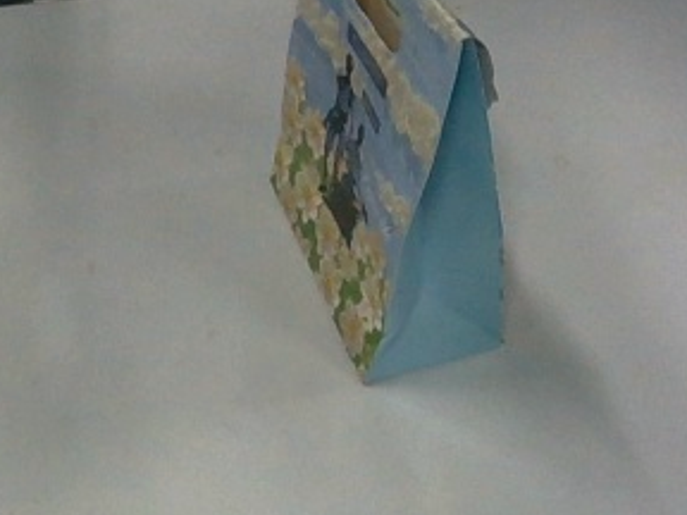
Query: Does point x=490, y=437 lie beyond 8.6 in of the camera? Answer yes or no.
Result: yes
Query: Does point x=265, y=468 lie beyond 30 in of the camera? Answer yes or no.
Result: no
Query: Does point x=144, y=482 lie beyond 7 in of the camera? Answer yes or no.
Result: yes
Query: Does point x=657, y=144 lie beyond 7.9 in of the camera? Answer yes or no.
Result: yes
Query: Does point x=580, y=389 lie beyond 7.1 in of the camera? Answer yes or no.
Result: yes
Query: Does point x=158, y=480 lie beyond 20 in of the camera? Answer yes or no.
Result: no
